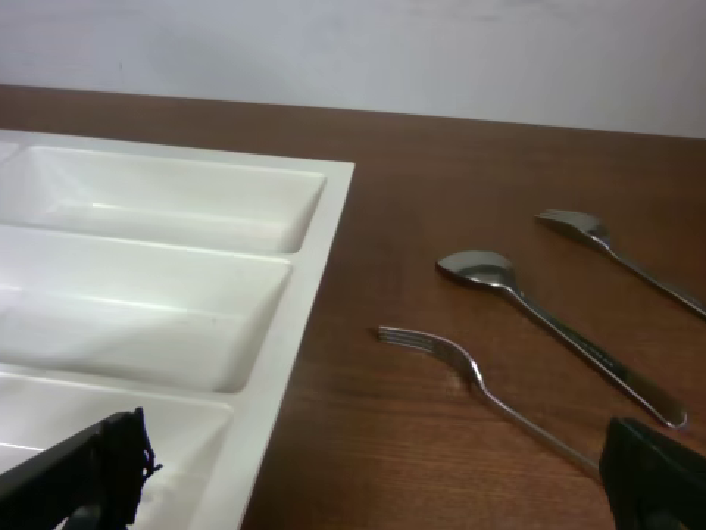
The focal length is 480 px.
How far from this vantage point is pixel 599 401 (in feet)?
0.905

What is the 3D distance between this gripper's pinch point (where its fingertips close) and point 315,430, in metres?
0.177

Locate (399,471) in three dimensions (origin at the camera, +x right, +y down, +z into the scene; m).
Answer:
(0.024, 0.106, 0.244)

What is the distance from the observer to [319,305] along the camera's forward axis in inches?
13.19

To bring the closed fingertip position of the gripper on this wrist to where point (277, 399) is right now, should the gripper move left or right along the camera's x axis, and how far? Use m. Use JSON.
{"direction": "left", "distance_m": 0.038}

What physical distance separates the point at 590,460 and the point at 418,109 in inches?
17.69

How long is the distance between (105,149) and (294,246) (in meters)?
0.169

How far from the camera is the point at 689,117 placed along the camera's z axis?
544mm

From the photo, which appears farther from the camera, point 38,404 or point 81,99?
point 81,99

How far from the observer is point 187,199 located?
396 millimetres

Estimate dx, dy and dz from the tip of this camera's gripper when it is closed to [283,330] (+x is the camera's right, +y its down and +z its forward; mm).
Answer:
(-40, 0, 156)

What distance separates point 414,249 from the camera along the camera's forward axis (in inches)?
15.09

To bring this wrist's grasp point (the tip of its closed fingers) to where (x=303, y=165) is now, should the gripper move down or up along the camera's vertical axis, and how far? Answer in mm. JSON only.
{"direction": "up", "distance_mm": 113}

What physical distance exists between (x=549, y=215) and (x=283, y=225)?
23.0cm

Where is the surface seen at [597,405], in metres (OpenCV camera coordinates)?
(0.144, 0.083, 0.274)

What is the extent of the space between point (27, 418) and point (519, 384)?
26.8cm

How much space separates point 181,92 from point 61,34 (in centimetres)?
14.7

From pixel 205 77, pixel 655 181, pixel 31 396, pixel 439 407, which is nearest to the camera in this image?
pixel 31 396

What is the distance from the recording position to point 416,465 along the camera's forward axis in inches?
9.69

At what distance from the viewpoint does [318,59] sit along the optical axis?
1.838 feet

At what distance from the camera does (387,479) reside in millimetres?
241

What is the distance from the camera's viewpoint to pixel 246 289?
314mm

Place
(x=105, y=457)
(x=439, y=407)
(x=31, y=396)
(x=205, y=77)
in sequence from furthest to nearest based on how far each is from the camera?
(x=205, y=77)
(x=439, y=407)
(x=31, y=396)
(x=105, y=457)

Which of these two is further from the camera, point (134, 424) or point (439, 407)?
point (439, 407)

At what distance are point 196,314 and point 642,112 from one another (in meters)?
0.546

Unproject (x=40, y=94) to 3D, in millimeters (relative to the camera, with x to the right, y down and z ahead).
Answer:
(-394, -214, 610)

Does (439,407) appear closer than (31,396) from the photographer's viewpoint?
No
